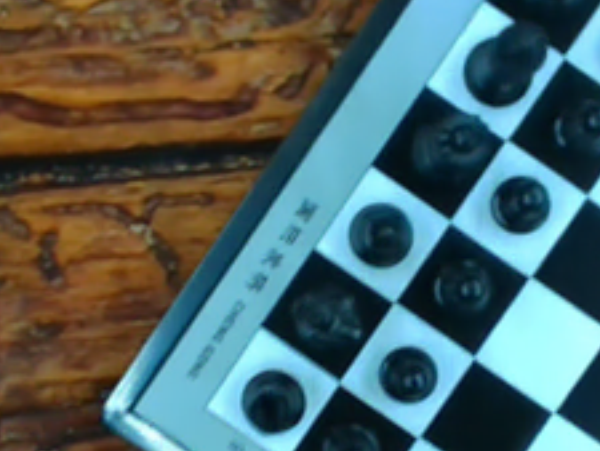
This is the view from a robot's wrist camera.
the depth at the surface at (86,404)?
1: 13 cm 2: 20 cm 3: 29 cm
Answer: 3
How far is the surface at (220,201) from where the picture was taken?
1: 7 cm 2: 29 cm 3: 11 cm 4: 18 cm
Answer: 2
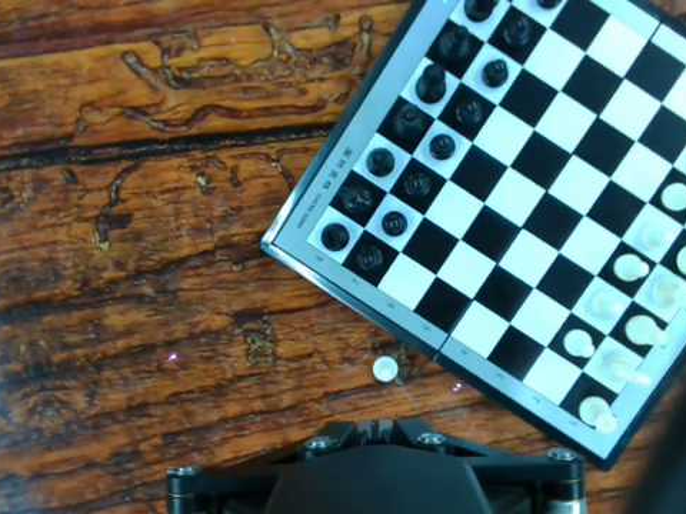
the depth at the surface at (176,277)?
1: 68 cm 2: 36 cm 3: 10 cm 4: 19 cm
Answer: 2
How far is the surface at (17,294) from where the picture was taken?
1: 37 cm 2: 12 cm 3: 21 cm
Answer: 1
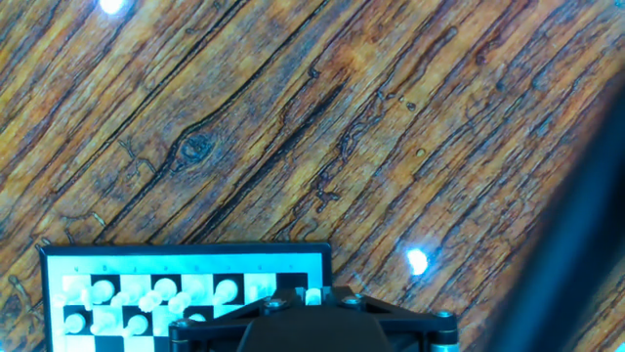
the depth at the surface at (214,285)?
1: 18 cm 2: 31 cm
Answer: 2
How far is the surface at (120,211) from where the picture was taken?
1: 33 cm 2: 68 cm 3: 285 cm 4: 139 cm
Answer: 1
